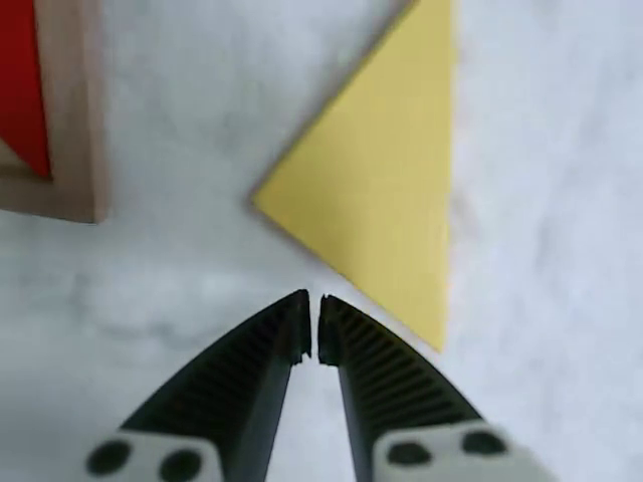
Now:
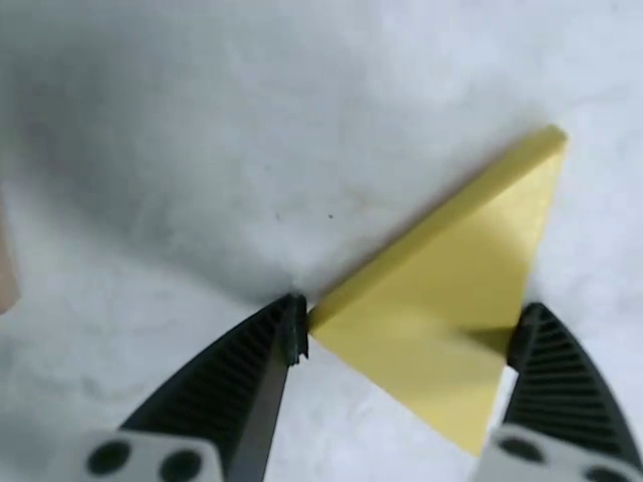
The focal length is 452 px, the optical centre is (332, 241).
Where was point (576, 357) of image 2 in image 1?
on the gripper
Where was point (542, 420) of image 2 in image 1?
on the gripper
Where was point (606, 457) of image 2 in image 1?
on the gripper
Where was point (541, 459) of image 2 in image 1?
on the gripper
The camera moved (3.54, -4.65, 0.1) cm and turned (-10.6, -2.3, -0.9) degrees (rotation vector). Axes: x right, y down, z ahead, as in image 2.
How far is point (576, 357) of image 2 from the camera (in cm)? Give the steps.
In image 1: it moves with the camera, so can't triangulate
Depth ~ 10.0 cm
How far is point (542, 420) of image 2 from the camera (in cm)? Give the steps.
In image 1: it moves with the camera, so can't triangulate
Depth ~ 8.6 cm
